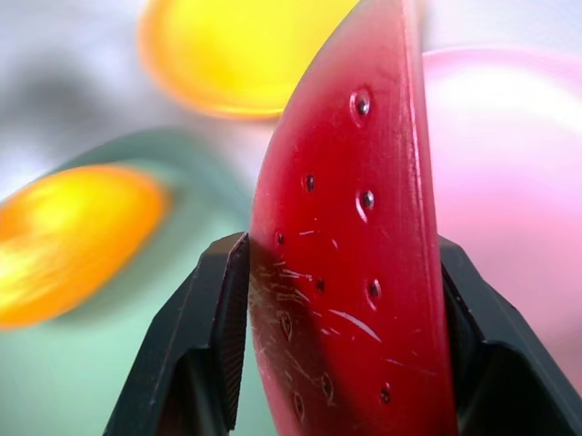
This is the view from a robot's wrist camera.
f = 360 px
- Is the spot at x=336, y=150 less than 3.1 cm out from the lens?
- nope
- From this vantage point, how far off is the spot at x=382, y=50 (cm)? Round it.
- 7 cm or so.
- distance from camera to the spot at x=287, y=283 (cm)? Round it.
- Depth: 9 cm.
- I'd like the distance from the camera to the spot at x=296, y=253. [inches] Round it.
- That's 3 in.
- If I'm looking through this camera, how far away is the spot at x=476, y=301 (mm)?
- Approximately 66 mm.
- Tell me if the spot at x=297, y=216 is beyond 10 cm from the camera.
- nope
